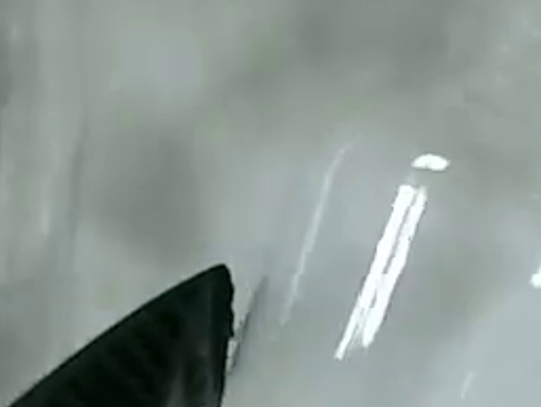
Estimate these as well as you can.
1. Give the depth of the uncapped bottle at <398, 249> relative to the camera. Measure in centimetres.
14 centimetres from the camera.
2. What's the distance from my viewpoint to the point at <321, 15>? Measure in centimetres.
Around 12 centimetres.
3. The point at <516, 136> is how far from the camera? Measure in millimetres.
130 millimetres.
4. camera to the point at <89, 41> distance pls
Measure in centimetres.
12 centimetres from the camera.
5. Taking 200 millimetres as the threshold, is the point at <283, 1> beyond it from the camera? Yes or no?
no
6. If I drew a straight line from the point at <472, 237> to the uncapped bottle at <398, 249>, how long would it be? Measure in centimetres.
Straight line: 1 centimetre.
